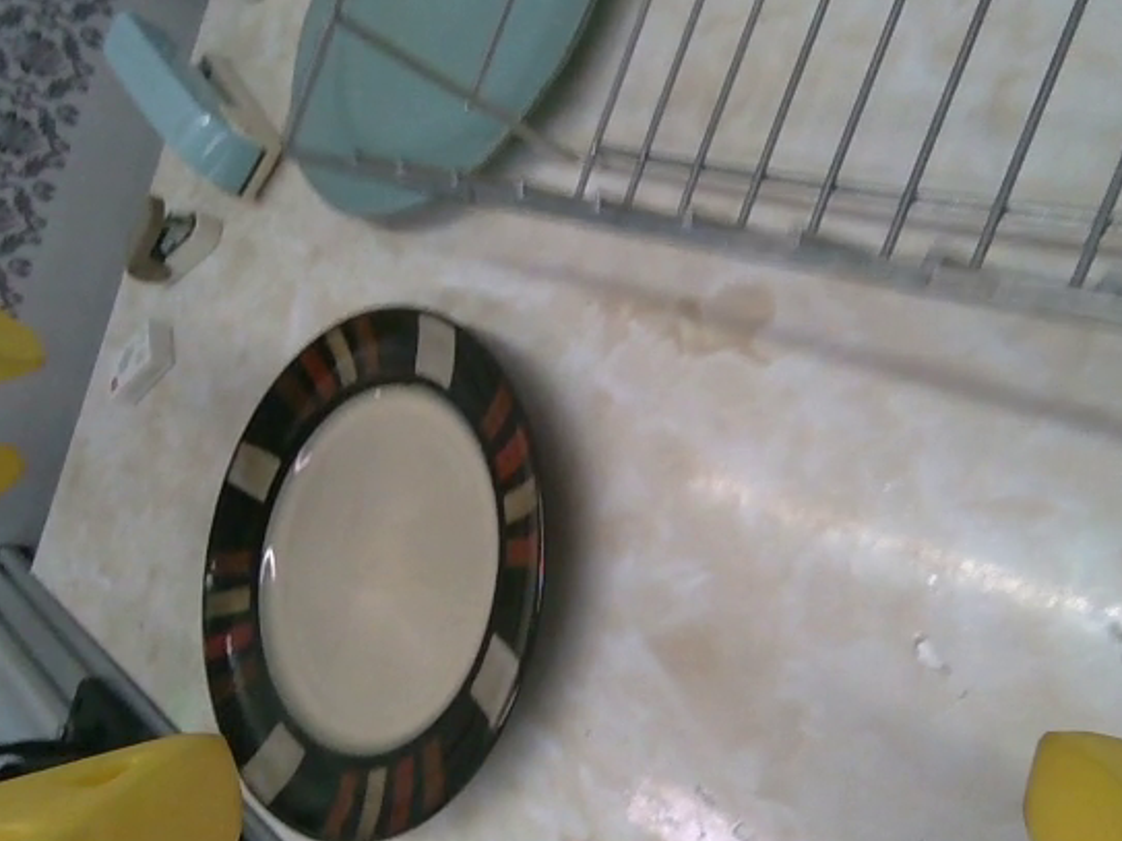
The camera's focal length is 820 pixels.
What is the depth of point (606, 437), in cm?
30.7
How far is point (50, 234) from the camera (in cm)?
60.4
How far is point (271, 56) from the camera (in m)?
0.516
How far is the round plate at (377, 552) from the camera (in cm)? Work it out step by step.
Actual size: about 21.7 cm
Opposite edges: (336, 839), (411, 311)
Apparent size = sqrt((411 - 336)^2 + (839 - 311)^2) = 533 px
Distance = focal length * actual size / apparent size = 820 * 21.7 / 533 = 33.4 cm
